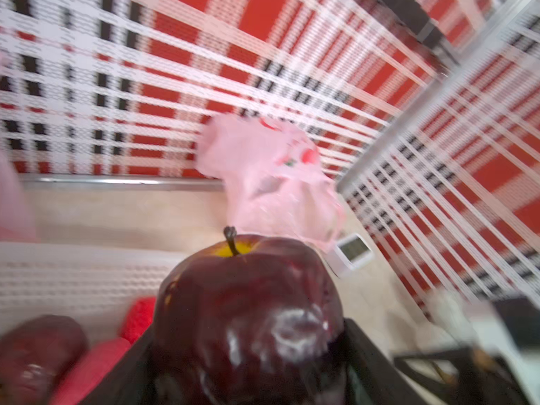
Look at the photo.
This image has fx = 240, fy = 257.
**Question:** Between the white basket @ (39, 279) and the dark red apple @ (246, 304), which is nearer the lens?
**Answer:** the dark red apple

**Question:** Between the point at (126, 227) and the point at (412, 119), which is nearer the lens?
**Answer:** the point at (126, 227)

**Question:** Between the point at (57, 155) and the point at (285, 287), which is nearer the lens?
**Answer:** the point at (285, 287)

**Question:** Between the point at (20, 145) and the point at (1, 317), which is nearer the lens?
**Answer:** the point at (1, 317)

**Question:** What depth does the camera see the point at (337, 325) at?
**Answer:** 7.6 cm

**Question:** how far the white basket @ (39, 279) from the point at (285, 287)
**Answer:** 32.6 cm

